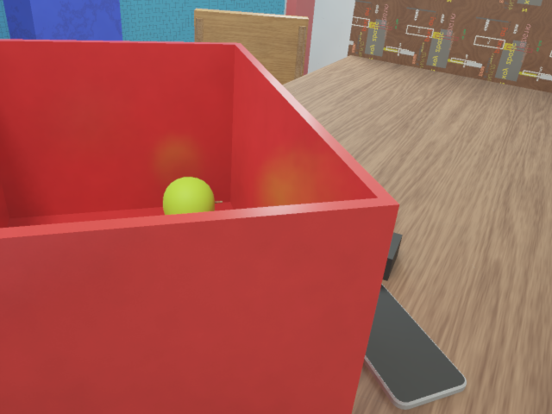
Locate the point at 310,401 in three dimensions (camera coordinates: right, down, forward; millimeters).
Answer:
(23, 131, 325)

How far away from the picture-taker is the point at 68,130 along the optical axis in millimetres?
576

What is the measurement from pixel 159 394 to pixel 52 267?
0.352 feet

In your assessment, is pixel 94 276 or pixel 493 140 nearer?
pixel 94 276

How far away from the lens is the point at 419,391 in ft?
1.364

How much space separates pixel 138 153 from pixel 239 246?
41.2 cm

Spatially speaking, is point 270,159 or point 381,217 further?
point 270,159

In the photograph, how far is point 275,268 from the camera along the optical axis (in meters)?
0.258

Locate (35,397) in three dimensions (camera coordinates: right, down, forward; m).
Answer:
(-0.127, 0.101, 0.256)

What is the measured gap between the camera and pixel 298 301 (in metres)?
0.275

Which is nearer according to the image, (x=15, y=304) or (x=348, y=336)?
(x=15, y=304)

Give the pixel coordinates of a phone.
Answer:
(407, 358)

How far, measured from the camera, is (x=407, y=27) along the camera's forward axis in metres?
1.479

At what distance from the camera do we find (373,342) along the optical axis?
46.1cm

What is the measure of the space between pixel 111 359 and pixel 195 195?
33.1 cm

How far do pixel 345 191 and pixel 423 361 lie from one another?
0.227 m

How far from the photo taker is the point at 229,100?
61.3 cm

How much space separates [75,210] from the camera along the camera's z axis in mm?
629
